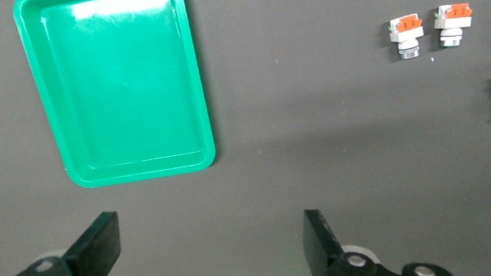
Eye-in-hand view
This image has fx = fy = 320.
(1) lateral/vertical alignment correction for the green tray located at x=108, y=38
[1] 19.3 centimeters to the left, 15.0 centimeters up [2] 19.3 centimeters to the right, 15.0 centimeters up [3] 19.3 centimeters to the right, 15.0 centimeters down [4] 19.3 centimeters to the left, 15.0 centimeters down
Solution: [1] 19.3 centimeters to the left, 15.0 centimeters up
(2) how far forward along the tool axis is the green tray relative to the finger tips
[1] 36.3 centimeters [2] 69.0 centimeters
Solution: [1] 36.3 centimeters
